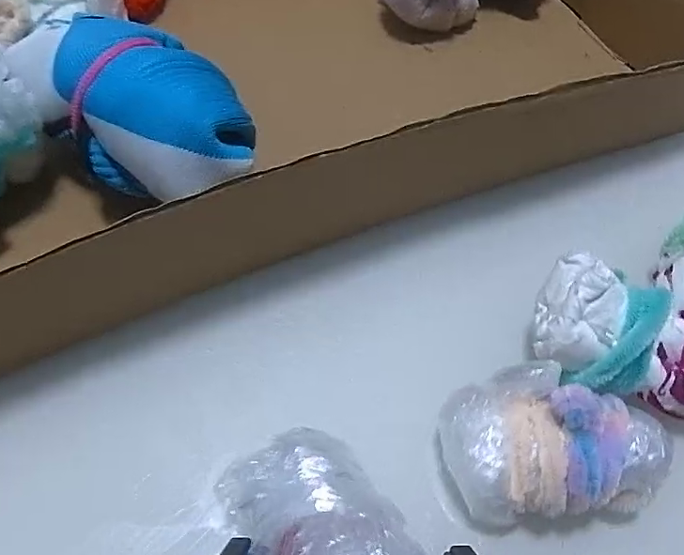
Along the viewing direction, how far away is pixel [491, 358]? Its depth is about 19.4 cm.
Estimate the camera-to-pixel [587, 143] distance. Looks like 23.4 cm.
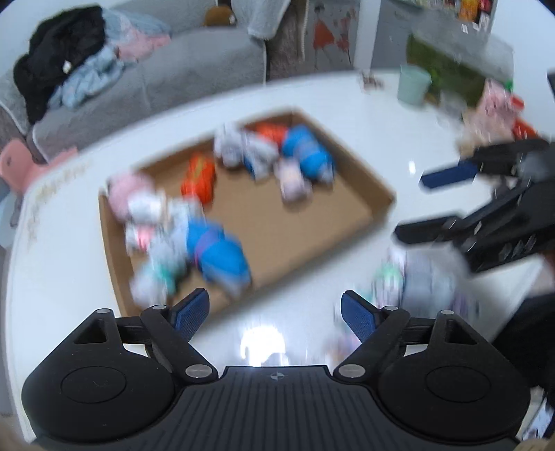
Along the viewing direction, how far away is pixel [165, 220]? Its depth is about 28.6 cm.
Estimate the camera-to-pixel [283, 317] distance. Looks like 25.8 cm.
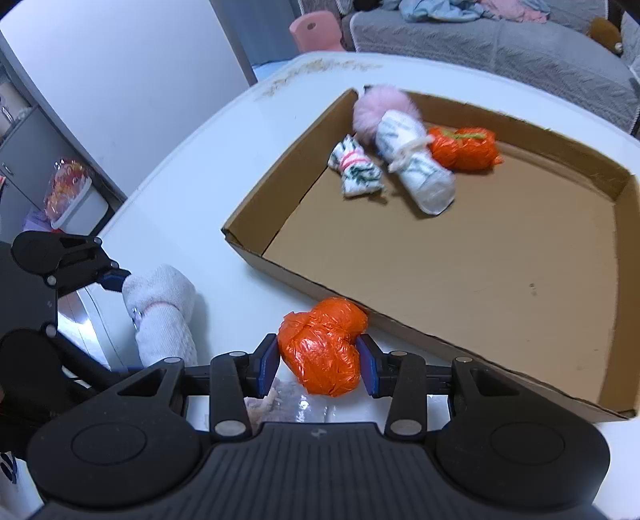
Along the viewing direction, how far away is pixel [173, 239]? Its depth is about 29.1 cm.
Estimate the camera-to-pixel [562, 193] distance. Looks like 18.9 cm.
